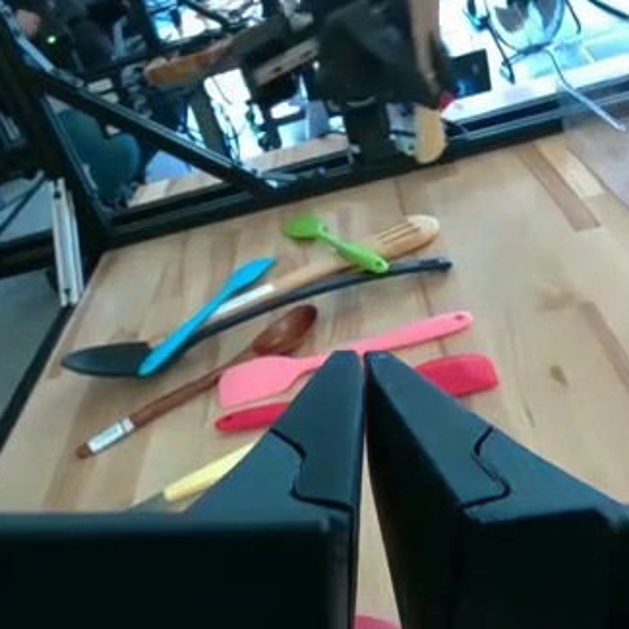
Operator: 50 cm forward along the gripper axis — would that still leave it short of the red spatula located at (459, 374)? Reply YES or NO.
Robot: NO.
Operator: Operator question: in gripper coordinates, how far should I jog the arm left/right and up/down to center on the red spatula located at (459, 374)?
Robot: 9.3 cm to the right, 16.5 cm down.
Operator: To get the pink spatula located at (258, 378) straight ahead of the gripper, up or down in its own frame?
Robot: Down.
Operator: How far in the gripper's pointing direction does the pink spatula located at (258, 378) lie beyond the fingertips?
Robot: 34.7 cm.
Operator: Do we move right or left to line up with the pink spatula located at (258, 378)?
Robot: Left.
